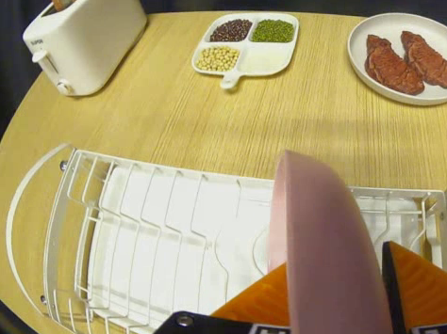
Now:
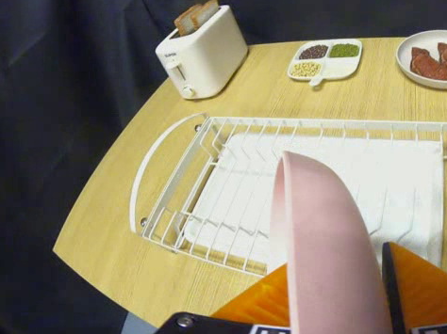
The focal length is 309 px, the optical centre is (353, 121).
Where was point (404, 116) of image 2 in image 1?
[356, 145]
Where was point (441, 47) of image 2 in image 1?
[407, 38]
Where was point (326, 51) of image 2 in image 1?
[249, 30]
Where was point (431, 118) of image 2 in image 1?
[395, 149]
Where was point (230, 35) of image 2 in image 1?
[121, 5]
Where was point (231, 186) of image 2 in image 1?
[124, 252]
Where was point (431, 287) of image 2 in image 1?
on the gripper
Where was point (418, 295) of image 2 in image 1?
on the gripper
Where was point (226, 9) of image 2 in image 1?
out of view
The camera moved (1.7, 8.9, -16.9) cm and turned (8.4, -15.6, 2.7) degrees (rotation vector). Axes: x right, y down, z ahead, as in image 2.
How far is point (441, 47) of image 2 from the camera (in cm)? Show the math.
In image 1: (407, 38)
Lens distortion: too large to triangulate
Estimated depth ≈ 62.2 cm
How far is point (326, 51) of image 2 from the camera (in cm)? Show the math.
In image 1: (249, 30)
Lens distortion: too large to triangulate
Estimated depth ≈ 66.4 cm
